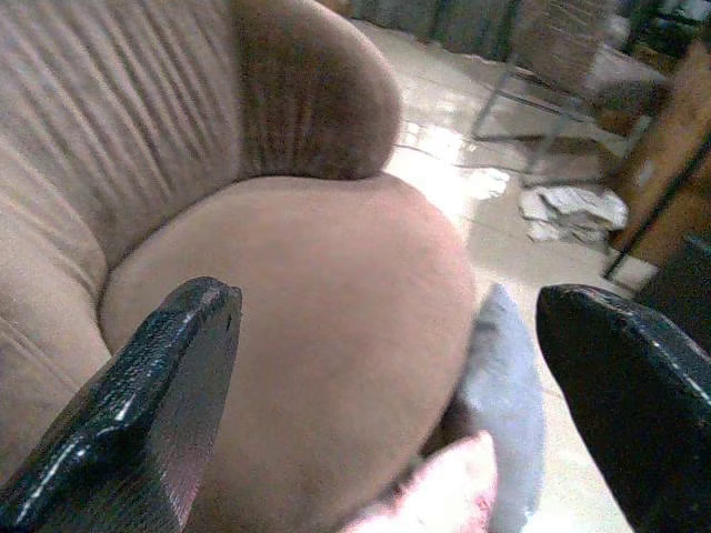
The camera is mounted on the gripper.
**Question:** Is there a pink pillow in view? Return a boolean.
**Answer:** true

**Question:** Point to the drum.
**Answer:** I'd need a view that shows the drum, and this one doesn't.

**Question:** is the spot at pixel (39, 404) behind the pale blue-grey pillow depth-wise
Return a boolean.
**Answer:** false

